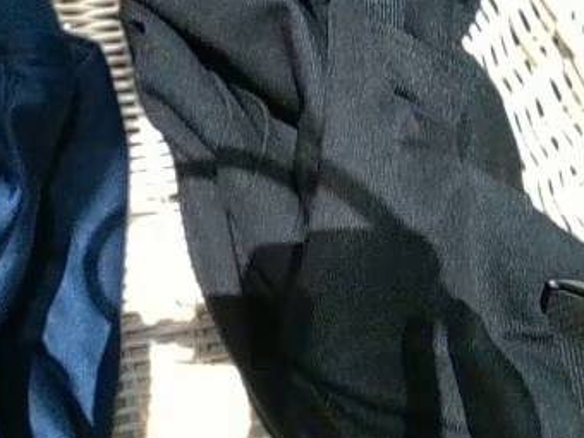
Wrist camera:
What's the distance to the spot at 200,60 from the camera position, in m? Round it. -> About 0.20 m.
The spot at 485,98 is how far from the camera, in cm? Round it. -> About 21 cm.
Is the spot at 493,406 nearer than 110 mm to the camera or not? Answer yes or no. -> No.
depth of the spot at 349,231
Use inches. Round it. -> About 7 in.
